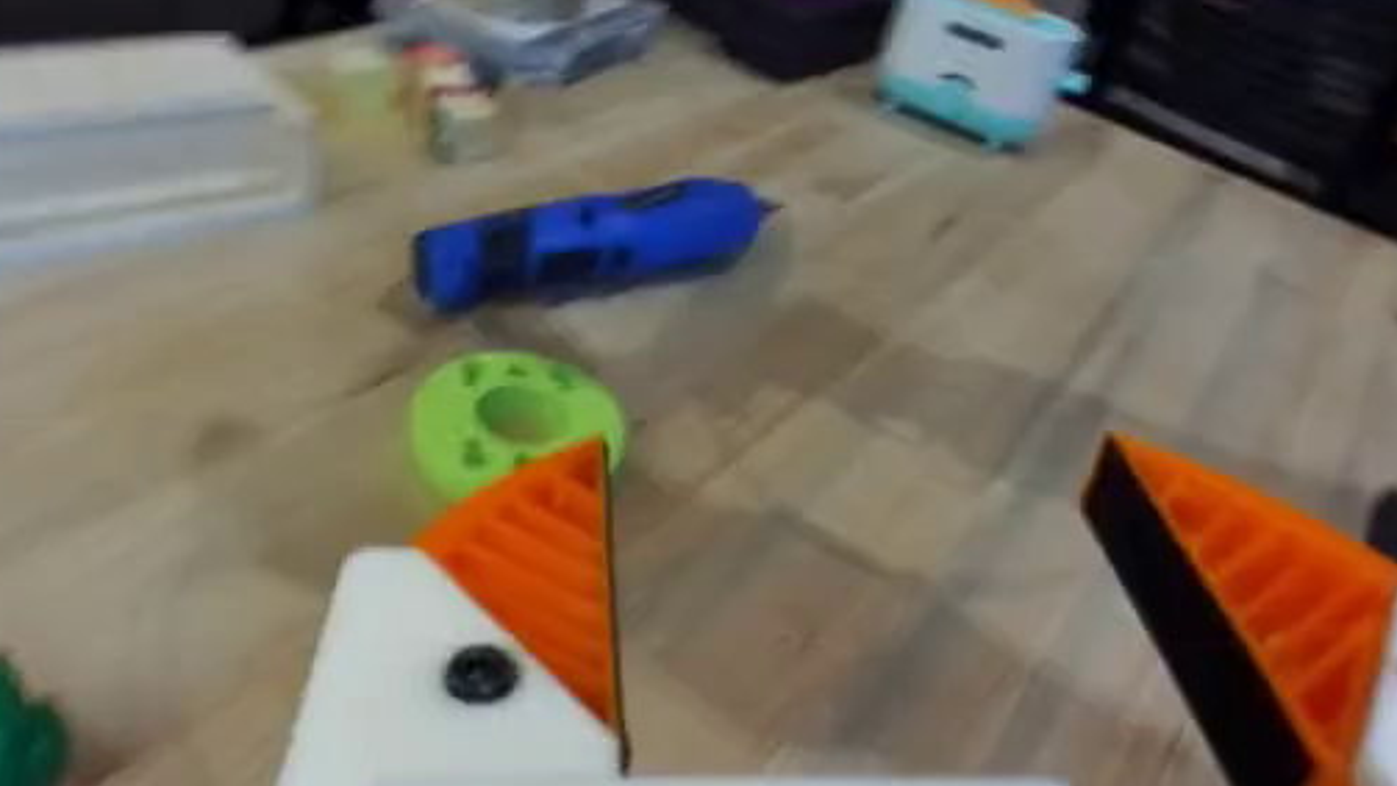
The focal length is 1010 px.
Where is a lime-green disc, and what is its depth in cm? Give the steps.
Pixel: (504, 406)
Edge pixels: (411, 437), (612, 397)
Apparent size = sqrt((612 - 411)^2 + (437 - 397)^2) = 205 px
Actual size: about 8.8 cm
Distance from the camera = focal length * actual size / apparent size = 1010 * 8.8 / 205 = 43.4 cm
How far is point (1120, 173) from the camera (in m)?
0.80
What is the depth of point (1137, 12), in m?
1.59
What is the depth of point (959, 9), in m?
0.74
